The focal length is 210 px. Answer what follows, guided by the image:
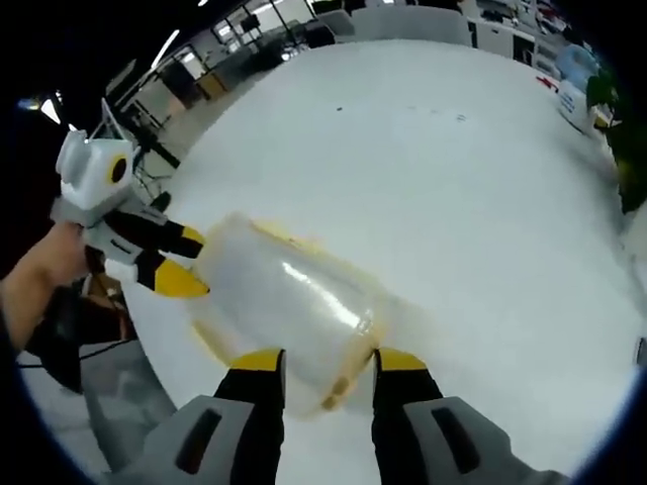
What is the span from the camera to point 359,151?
0.269 meters

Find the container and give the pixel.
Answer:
(288, 303)

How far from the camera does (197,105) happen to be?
11.495 ft

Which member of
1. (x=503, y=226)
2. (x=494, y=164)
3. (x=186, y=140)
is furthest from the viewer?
(x=186, y=140)

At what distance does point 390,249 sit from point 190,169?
54.3cm

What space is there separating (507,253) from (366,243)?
0.496ft

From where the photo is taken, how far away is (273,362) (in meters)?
0.088

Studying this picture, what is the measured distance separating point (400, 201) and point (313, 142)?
17.8cm

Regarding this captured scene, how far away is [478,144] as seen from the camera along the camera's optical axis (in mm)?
211

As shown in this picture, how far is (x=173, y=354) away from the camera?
249mm

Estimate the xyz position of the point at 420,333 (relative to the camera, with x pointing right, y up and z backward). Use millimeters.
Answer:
(81, -75, -164)

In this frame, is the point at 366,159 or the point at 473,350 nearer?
the point at 473,350

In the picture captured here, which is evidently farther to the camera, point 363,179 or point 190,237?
point 363,179

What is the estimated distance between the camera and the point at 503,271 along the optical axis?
0.153m

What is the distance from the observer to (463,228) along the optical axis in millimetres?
184

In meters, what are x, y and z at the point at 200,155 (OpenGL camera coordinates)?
(-0.345, 0.256, -0.476)

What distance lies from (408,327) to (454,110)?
33.1cm

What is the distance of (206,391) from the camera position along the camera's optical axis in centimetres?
20.6

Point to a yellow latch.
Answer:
[345,378]
